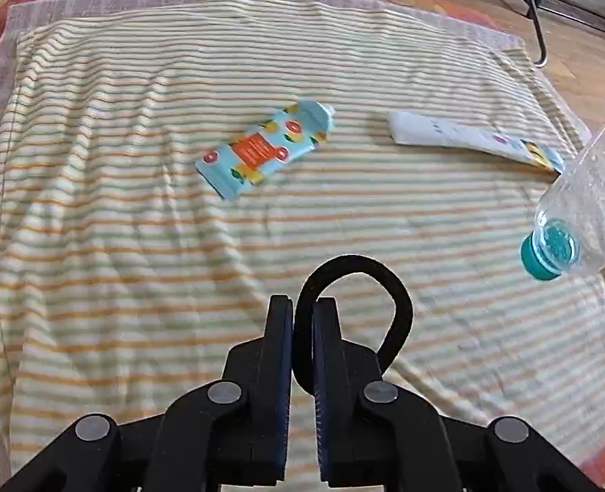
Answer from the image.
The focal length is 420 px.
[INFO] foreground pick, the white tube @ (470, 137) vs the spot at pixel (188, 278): spot at pixel (188, 278)
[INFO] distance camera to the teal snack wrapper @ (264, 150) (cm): 27.4
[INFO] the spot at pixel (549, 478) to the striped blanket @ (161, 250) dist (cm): 21.6
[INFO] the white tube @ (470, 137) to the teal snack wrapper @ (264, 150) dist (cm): 17.1
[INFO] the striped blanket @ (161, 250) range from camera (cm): 23.0
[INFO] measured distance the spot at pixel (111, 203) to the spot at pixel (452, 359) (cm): 22.3
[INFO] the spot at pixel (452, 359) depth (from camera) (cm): 23.4
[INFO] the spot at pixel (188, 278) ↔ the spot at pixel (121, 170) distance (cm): 8.8
